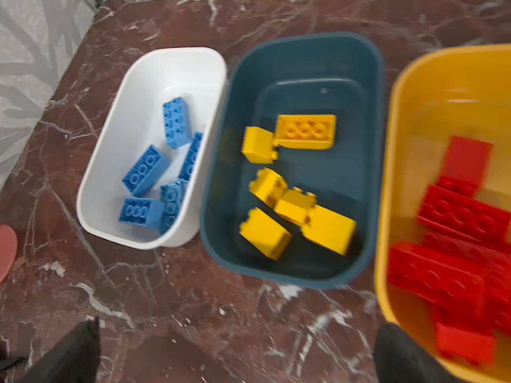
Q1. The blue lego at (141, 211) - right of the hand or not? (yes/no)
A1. no

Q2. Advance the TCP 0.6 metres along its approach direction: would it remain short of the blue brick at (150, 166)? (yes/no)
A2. no

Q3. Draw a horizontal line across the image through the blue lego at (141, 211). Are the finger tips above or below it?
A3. below

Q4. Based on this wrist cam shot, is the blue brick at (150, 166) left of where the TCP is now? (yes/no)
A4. yes

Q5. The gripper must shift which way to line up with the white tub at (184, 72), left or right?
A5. left

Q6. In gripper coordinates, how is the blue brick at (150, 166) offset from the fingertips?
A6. left by 0.108 metres; down by 0.114 metres; forward by 0.316 metres

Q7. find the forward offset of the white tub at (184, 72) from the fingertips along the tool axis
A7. 0.399 metres

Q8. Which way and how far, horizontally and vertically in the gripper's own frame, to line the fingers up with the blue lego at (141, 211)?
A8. left by 0.109 metres; down by 0.141 metres

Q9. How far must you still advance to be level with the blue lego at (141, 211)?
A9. 0.257 metres

